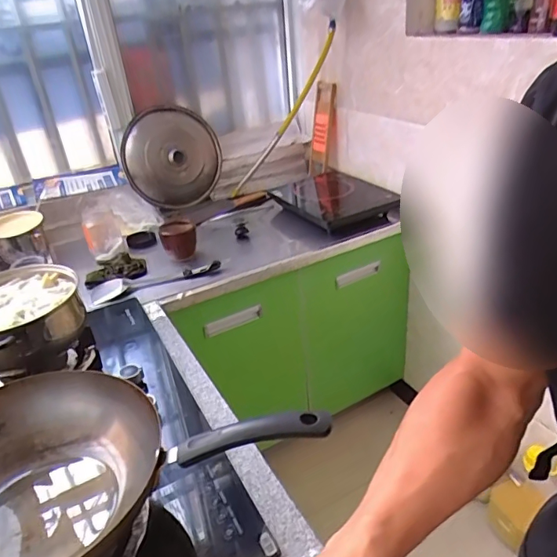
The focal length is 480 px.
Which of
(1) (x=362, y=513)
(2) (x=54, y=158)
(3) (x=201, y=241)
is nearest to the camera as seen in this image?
(1) (x=362, y=513)

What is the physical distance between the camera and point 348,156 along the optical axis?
164.7cm

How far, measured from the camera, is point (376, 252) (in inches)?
57.64

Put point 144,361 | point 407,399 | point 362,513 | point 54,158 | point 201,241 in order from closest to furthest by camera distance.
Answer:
point 362,513, point 201,241, point 54,158, point 407,399, point 144,361

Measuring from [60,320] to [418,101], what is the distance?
102.9cm

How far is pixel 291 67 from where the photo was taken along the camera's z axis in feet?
5.531

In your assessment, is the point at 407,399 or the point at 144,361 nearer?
the point at 407,399

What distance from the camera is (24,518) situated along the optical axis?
23.28 inches

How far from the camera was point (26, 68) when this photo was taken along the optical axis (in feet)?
5.427

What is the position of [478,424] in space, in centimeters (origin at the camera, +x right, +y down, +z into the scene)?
(17.2, 12.5, 41.4)

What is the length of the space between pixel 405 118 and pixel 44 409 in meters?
1.140

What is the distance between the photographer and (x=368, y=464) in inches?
67.42

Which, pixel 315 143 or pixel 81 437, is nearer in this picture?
pixel 81 437

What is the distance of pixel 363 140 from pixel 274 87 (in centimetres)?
40.0

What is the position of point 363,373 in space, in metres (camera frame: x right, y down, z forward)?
(0.302, 0.338, 1.707)

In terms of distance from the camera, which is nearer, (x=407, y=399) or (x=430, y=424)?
(x=430, y=424)

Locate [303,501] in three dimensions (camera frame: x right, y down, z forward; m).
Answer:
(0.081, 0.732, 1.578)

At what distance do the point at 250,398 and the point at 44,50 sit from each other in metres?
1.236

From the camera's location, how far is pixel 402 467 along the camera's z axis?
414 mm

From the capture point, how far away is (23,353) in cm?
82.9

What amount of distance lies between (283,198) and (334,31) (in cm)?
52.4

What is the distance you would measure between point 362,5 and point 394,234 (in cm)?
65.8

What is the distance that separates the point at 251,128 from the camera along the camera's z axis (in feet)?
5.812
